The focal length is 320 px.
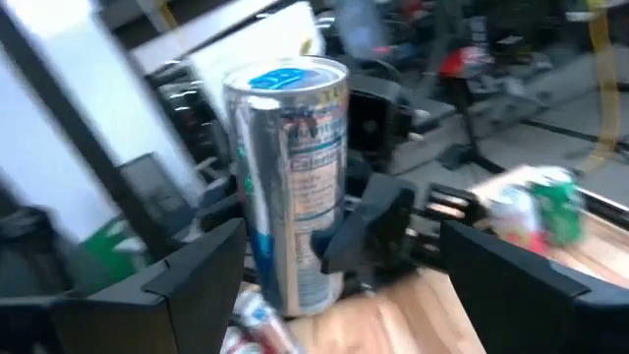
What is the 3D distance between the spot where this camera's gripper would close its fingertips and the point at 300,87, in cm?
6.4

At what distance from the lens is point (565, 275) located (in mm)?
68

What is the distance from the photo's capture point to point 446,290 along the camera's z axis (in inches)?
21.37

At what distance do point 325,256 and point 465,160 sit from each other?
2893 mm

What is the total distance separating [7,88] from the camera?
248.8 cm

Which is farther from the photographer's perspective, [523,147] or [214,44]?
[214,44]

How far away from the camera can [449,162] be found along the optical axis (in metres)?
2.83

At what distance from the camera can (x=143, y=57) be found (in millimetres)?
3175

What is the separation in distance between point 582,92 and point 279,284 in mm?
3831

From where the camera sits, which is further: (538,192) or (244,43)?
(244,43)

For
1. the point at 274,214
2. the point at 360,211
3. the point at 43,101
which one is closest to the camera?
the point at 274,214

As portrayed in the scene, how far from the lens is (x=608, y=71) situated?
3018mm

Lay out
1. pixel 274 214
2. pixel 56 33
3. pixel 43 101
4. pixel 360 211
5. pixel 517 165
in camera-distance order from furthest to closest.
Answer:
pixel 56 33
pixel 517 165
pixel 43 101
pixel 360 211
pixel 274 214

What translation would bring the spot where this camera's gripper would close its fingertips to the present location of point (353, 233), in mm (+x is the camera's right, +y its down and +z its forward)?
(7, 13, 67)

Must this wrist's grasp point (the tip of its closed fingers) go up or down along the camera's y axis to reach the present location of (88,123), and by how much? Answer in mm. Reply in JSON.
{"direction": "up", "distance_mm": 100}

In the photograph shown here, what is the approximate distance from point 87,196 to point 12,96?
939 mm

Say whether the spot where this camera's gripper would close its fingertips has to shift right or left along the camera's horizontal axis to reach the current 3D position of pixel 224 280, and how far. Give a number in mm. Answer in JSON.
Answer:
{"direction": "left", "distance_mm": 36}

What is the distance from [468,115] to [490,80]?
79.7cm

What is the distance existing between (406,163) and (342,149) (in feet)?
10.50

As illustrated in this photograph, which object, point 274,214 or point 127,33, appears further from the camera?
point 127,33

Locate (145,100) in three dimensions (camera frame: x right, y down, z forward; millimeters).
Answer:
(-1826, -787, 3299)

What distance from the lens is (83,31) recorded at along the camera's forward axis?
299.8cm

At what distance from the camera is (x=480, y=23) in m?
1.97

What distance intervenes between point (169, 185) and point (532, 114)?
11.456 ft

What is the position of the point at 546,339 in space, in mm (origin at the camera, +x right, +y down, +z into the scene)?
(46, 33, 64)

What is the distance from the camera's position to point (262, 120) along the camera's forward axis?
0.450 ft

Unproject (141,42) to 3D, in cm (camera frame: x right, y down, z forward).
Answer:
(-178.3, -132.2, 312.6)
